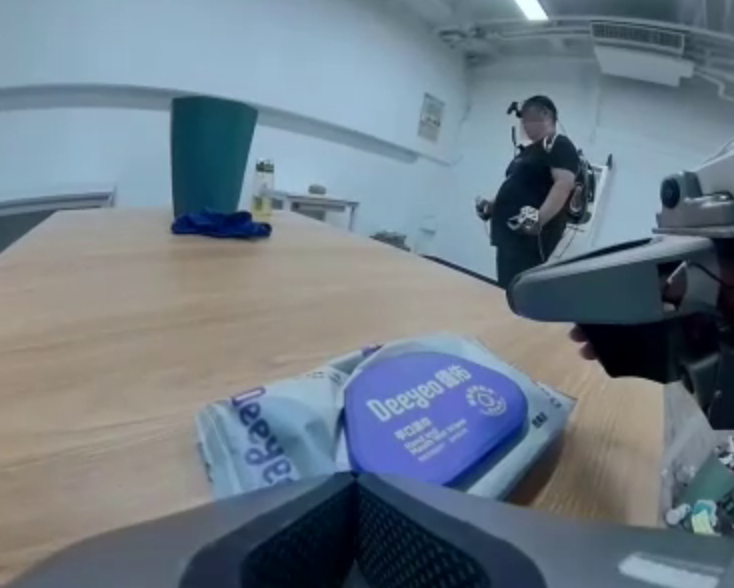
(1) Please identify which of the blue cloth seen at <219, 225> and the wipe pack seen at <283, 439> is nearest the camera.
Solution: The wipe pack
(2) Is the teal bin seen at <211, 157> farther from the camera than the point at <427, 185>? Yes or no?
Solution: No
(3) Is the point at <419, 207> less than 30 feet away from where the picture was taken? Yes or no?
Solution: Yes
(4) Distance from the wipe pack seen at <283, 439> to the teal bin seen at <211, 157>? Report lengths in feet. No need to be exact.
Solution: 2 feet
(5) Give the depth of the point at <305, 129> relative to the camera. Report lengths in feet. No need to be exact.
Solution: 9 feet
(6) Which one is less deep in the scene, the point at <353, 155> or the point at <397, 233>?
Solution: The point at <353, 155>
